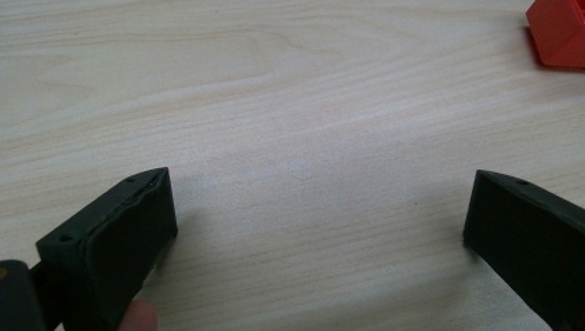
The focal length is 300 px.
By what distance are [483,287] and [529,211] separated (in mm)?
37

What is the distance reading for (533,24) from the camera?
129 millimetres

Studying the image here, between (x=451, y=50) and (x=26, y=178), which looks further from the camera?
(x=451, y=50)

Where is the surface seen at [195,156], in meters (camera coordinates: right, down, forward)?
(-0.036, -0.003, 0.110)

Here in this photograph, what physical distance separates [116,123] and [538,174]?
0.159 meters

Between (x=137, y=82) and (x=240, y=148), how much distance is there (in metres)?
0.056

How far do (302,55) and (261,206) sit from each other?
0.230ft

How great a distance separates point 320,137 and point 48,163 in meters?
0.101

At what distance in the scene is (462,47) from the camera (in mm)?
133

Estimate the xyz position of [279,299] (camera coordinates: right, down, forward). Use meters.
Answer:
(-0.004, 0.040, 0.089)

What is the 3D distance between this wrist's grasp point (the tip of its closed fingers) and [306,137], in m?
0.019

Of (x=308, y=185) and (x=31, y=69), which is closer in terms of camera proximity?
(x=308, y=185)

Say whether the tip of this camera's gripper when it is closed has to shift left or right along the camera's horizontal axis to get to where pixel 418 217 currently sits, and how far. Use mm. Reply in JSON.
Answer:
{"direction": "right", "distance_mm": 33}

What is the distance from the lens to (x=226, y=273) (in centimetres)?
9.3

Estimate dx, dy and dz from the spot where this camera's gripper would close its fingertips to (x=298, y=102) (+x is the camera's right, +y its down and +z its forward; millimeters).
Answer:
(-7, -33, 7)

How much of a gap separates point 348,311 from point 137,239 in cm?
6.1

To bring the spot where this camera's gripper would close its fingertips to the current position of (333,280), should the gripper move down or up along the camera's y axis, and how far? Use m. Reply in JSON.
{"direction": "down", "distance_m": 0.028}

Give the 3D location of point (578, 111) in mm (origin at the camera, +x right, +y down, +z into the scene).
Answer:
(113, -22, 117)

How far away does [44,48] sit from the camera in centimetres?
13.5

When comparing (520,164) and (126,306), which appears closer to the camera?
(126,306)

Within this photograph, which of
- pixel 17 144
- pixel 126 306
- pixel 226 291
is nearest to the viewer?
pixel 126 306

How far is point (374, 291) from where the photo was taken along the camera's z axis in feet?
0.296

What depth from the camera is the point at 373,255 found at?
0.095 meters

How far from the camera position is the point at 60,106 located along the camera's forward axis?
12.1 cm

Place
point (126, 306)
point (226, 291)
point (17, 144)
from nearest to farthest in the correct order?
point (126, 306), point (226, 291), point (17, 144)

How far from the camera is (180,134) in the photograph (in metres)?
0.115

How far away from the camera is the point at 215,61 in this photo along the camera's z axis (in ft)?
0.428
